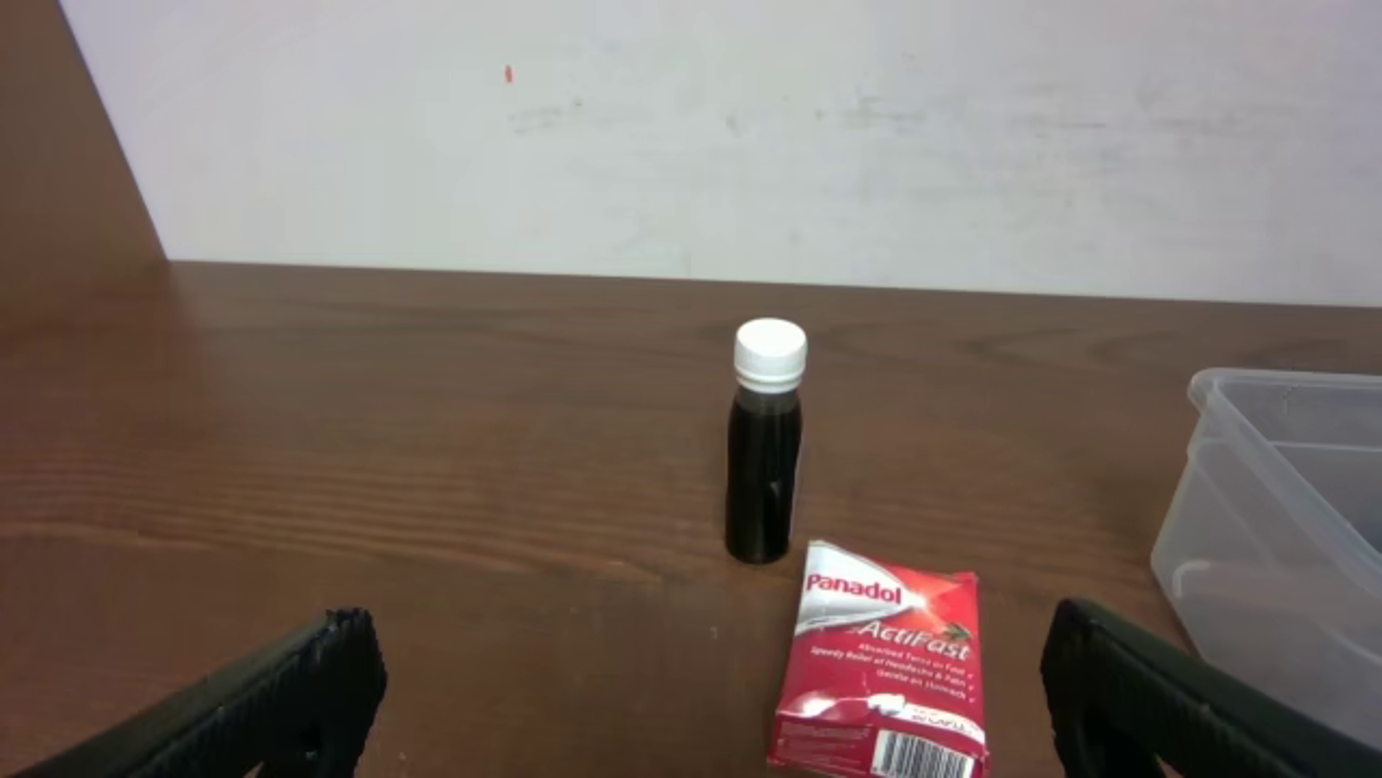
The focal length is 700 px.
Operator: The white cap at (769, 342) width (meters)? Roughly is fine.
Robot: The real width of the white cap at (769, 342) is roughly 0.03 meters.
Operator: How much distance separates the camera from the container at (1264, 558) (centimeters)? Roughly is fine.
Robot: In this image, the depth of the container at (1264, 558) is roughly 25 centimeters.
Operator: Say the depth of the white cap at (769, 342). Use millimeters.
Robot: The depth of the white cap at (769, 342) is 287 millimeters.
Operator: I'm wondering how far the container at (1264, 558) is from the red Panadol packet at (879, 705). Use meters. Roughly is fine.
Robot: The red Panadol packet at (879, 705) and the container at (1264, 558) sit about 0.15 meters from each other.
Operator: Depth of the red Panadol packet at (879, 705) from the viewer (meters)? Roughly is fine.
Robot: Looking through the camera, the red Panadol packet at (879, 705) is about 0.23 meters away.
